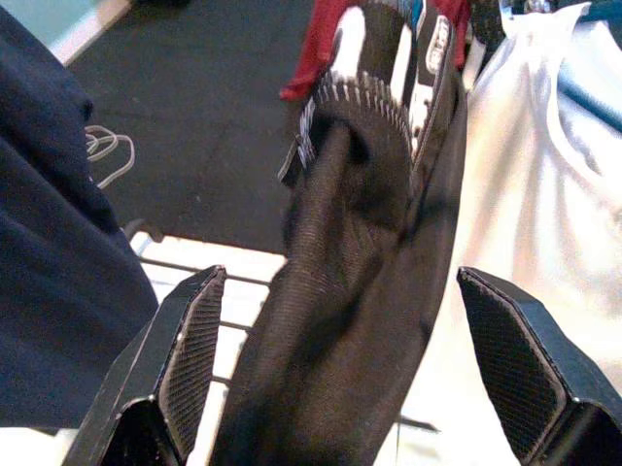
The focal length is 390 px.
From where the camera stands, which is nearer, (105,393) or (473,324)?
(105,393)

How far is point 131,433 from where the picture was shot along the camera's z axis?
66mm

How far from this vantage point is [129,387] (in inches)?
2.70

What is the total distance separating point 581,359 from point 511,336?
1.4 cm

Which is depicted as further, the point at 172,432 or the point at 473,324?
the point at 473,324

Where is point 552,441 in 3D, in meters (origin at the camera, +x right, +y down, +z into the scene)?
(0.044, 0.038, 0.070)

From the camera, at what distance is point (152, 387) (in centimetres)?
6.7

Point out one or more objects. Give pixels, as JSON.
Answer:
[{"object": "black cloth", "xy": [360, 244]}]

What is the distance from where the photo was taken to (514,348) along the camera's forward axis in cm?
8.3

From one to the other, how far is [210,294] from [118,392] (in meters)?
0.031

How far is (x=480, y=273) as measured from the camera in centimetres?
10.7

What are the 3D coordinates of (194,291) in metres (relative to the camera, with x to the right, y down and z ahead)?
(-0.027, 0.015, 0.092)

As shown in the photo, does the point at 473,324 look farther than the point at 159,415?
Yes

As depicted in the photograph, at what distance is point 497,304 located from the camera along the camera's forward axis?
0.298 feet

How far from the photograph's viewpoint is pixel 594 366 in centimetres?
7.2

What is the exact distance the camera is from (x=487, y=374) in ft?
0.312
